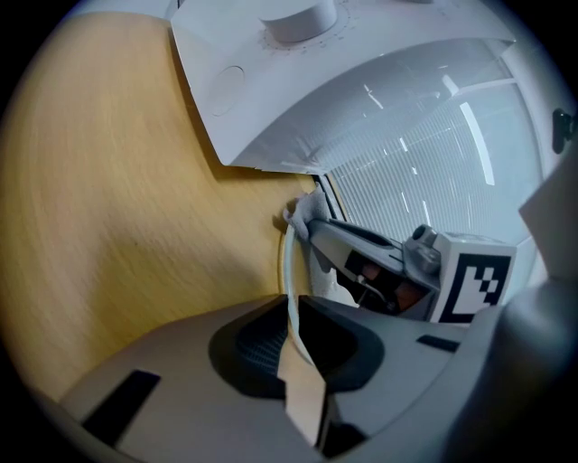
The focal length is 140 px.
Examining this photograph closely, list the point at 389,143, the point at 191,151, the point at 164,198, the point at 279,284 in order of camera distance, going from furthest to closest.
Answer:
the point at 389,143
the point at 279,284
the point at 191,151
the point at 164,198

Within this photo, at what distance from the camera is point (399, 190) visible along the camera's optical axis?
1.958 ft

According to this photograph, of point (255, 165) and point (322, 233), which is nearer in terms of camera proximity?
point (255, 165)

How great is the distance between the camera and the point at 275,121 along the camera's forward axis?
6.4 centimetres

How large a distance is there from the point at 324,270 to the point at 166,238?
16.3cm

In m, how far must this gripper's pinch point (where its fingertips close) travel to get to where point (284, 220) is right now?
0.084

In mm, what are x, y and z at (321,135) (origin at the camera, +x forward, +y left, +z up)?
(103, -27, 83)

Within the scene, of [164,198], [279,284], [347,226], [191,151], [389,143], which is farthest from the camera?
[389,143]

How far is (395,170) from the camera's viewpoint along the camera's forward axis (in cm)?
57.4

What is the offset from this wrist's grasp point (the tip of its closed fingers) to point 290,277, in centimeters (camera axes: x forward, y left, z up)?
(2.1, 0.8, 0.7)

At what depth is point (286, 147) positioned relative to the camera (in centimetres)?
10.1

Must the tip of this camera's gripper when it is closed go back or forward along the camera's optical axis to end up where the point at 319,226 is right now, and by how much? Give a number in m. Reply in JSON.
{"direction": "forward", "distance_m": 0.036}

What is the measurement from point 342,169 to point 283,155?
0.708 metres

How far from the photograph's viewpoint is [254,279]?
0.332 feet

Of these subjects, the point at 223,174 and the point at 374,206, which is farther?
the point at 374,206

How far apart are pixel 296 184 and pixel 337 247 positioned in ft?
0.474

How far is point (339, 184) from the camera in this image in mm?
735

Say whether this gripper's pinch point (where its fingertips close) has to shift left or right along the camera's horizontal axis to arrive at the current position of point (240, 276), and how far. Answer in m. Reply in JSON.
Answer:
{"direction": "left", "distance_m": 0.044}

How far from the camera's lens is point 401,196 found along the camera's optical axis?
23.77 inches

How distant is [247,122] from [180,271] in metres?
0.094

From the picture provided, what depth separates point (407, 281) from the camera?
8.6 centimetres

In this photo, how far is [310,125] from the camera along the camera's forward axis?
0.081 metres

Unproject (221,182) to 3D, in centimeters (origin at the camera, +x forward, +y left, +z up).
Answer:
(10.4, 5.8, 4.1)

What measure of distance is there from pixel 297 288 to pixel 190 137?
176 millimetres

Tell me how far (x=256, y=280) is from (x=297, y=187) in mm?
171

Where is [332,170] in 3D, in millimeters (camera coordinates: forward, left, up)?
(721, -241, 342)

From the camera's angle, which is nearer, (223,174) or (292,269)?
(223,174)
